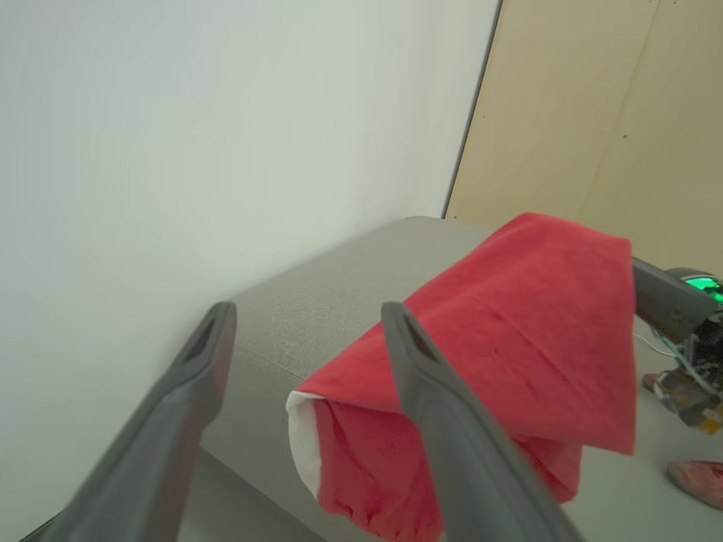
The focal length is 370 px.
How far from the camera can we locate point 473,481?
65 millimetres

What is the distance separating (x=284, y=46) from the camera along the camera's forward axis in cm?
60.6

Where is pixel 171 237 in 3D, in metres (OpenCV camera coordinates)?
(-0.290, -0.051, 0.533)

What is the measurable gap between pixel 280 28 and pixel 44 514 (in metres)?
0.852

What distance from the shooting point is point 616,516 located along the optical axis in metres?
0.790

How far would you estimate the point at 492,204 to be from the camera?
1677 millimetres

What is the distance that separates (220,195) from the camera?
59.4cm

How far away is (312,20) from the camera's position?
649mm

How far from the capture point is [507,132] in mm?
1622

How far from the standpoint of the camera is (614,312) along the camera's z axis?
0.526 ft

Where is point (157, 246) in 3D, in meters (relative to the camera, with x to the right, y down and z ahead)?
(-0.304, -0.036, 0.516)

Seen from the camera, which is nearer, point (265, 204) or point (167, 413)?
point (167, 413)

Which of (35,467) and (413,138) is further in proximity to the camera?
(413,138)

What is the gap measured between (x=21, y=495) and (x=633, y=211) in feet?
6.560

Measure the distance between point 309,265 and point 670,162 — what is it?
137.0cm

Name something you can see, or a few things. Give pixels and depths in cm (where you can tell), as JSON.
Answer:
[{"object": "beige panel", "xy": [648, 113], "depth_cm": 134.5}, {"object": "red cloth", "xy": [528, 330]}]

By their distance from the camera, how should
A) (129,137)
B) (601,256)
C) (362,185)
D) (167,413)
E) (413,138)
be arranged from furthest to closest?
(413,138) > (362,185) > (129,137) > (601,256) > (167,413)

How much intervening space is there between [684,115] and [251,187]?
1.461 metres
